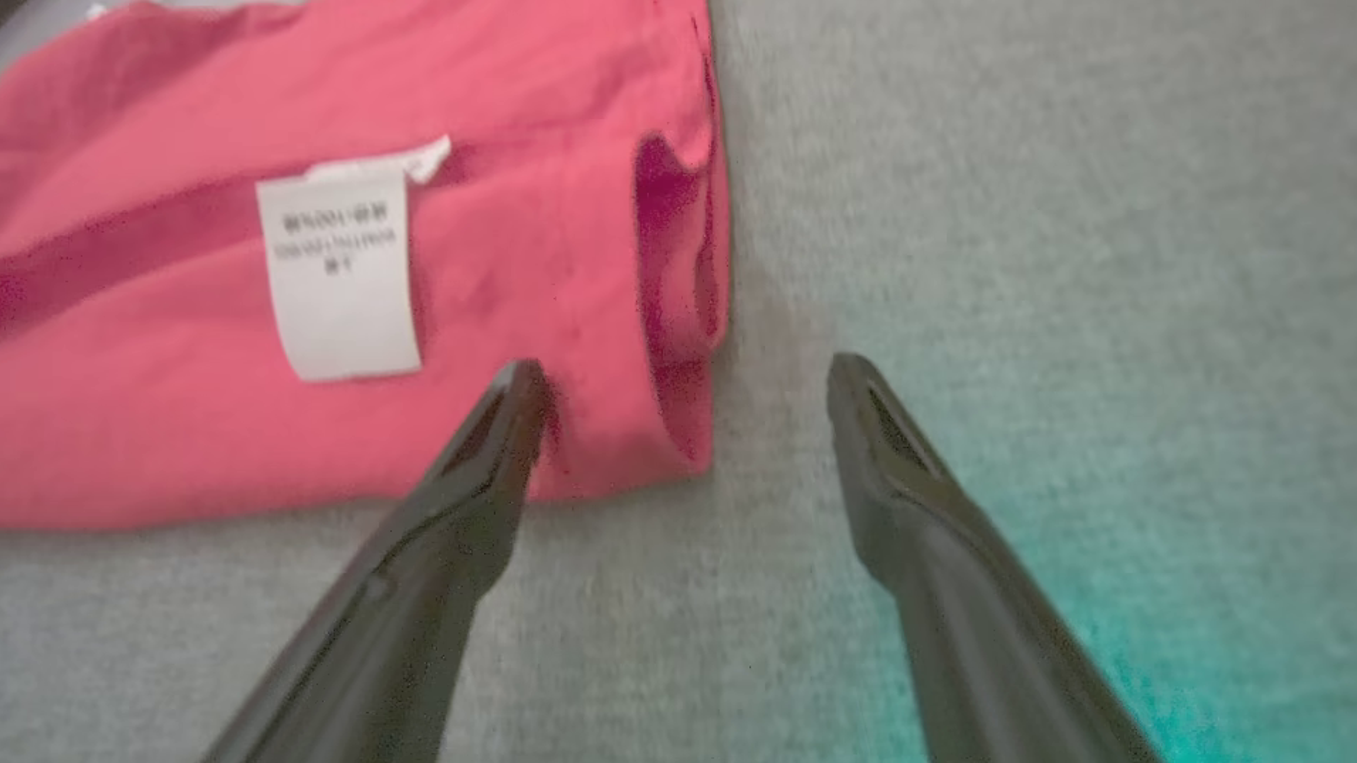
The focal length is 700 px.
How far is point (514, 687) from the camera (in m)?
0.097
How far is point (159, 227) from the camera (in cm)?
16.6
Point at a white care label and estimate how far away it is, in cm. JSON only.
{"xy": [330, 212], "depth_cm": 11.7}
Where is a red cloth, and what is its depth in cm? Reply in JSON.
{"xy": [33, 382], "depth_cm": 14.6}
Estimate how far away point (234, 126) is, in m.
0.201
